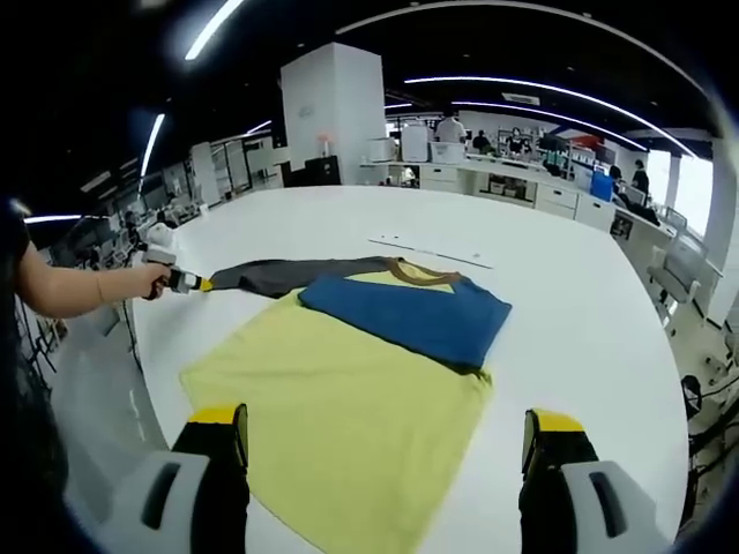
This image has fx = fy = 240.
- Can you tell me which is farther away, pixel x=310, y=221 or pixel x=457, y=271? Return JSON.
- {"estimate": "pixel x=310, y=221"}
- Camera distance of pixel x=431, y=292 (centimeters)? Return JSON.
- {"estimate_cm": 38.4}
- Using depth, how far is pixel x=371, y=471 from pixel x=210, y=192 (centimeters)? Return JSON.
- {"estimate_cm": 665.7}
